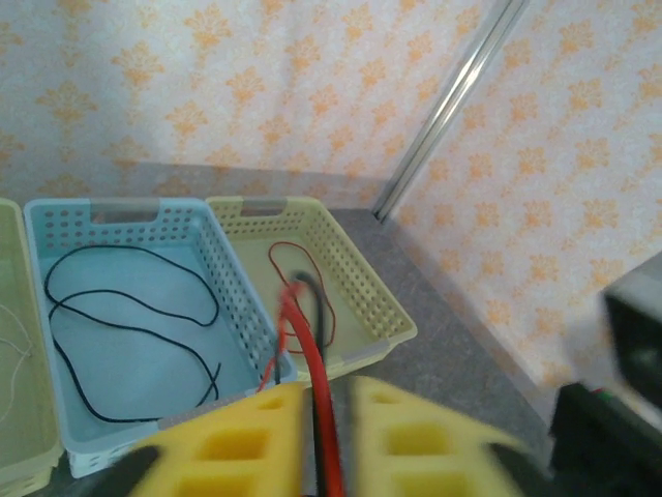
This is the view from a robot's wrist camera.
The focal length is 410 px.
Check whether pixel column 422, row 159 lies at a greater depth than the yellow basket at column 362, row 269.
yep
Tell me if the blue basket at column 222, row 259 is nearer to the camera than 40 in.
yep
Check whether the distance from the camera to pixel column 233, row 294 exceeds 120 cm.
nope
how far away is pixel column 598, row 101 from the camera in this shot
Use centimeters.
approx. 62.1 cm
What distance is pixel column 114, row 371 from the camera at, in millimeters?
approx. 425 mm
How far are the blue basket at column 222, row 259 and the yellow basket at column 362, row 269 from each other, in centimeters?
approx. 21.5 cm
